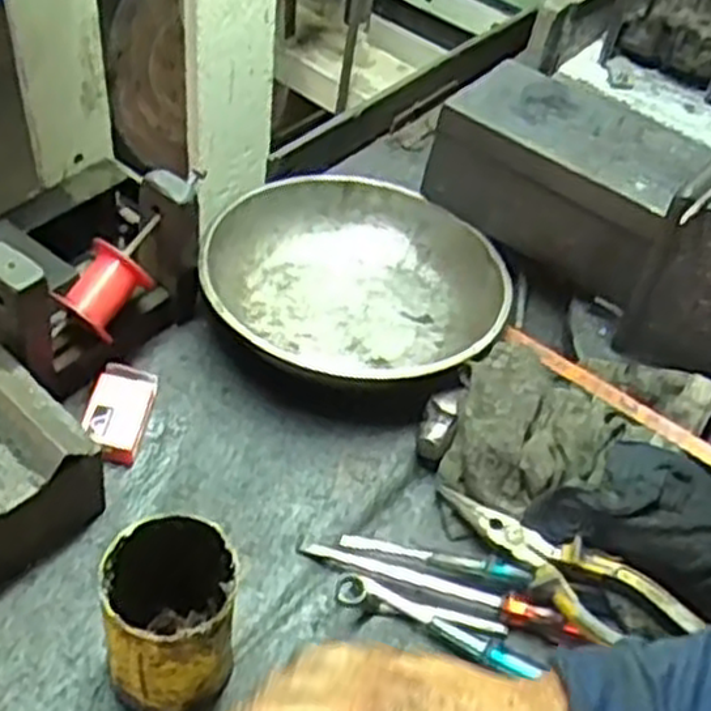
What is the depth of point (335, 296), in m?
0.735
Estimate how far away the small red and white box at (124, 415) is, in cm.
68.4
